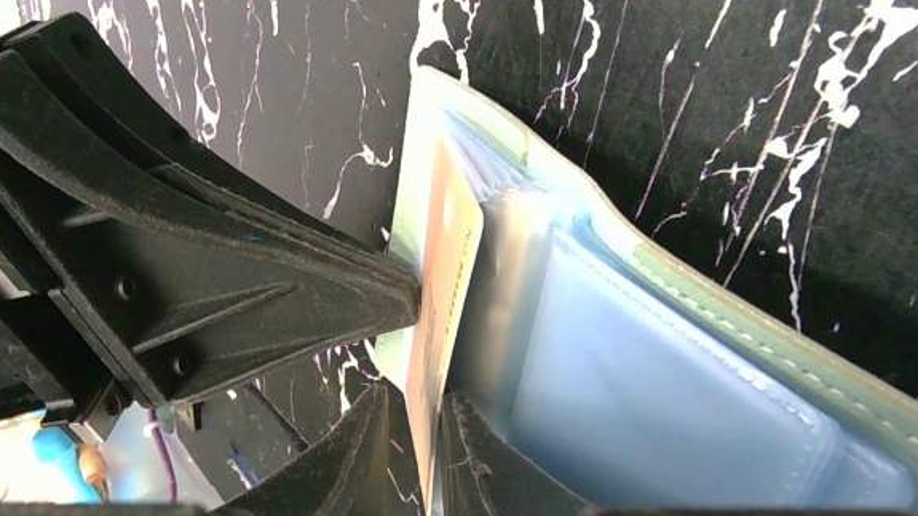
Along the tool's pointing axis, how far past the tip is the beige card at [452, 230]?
~0.9 in
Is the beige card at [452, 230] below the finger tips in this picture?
no
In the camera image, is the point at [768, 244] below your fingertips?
no
